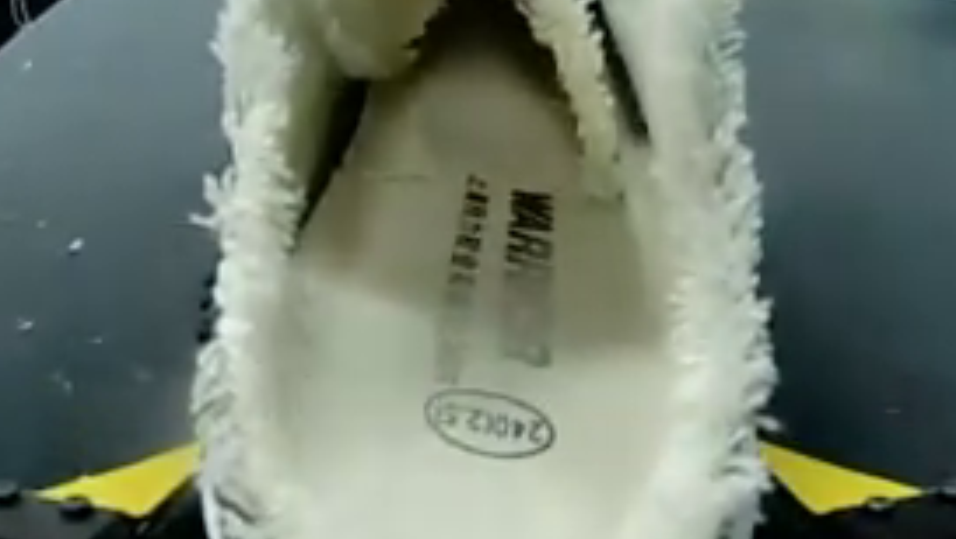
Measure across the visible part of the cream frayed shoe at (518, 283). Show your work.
Real size ≈ 6.5 cm
Edge pixels: (215, 283), (758, 283)
Apparent size = 758 − 215 = 543 px
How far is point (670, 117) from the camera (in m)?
0.098
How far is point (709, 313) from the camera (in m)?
0.083
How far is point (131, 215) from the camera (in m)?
0.177
